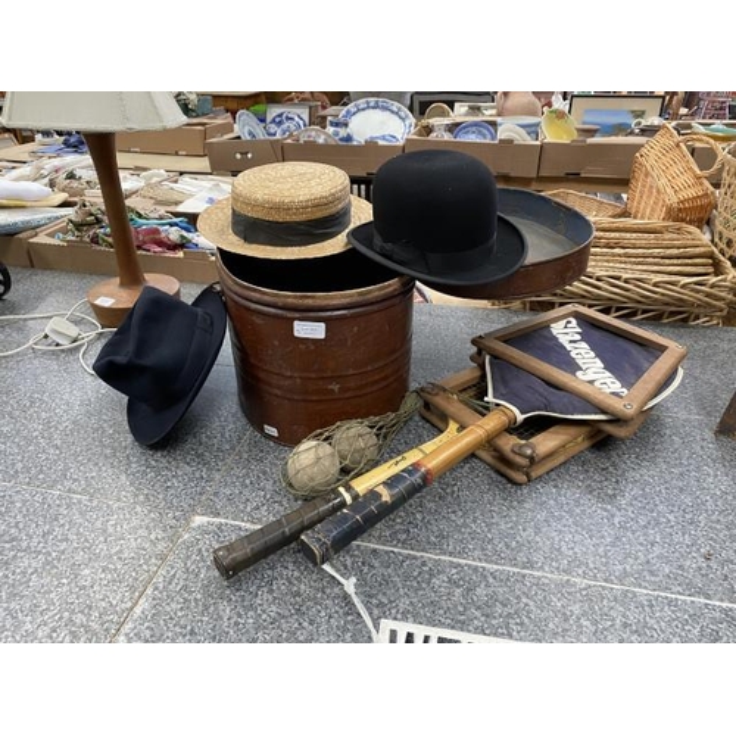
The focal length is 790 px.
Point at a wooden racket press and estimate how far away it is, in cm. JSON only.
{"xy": [543, 432], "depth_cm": 120.0}
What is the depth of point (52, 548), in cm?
108.2
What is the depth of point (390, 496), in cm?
102.0
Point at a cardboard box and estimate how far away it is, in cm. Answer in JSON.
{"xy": [108, 262], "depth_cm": 186.2}
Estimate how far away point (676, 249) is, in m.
1.588
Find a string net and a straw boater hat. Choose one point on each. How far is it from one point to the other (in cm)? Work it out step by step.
String net: pixel (343, 451), depth ≈ 114.0 cm
Straw boater hat: pixel (286, 212), depth ≈ 111.7 cm
Offset across the image ≈ 35.0 cm
Depth offset = 114.0 - 111.7 = 2.3 cm
Distance = sqrt(offset across the image^2 + depth offset^2) = sqrt(35.0^2 + 2.3^2) = 35.1 cm
